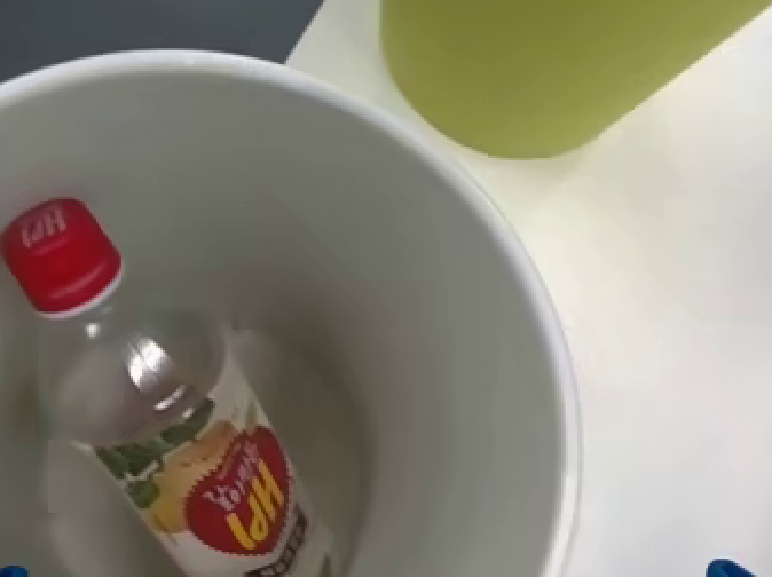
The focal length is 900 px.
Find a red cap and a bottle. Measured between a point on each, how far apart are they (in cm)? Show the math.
Red cap: pixel (58, 255), depth: about 27.8 cm
Bottle: pixel (177, 424), depth: about 29.3 cm
Difference in the image plane: about 6.3 cm
Depth difference = 29.3 - 27.8 = 1.5 cm
Total distance = sqrt(difference in the image plane^2 + depth difference^2) = sqrt(6.3^2 + 1.5^2) = 6.5 cm
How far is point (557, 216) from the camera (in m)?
0.51
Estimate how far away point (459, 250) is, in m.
0.27
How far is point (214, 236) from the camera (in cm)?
35.4
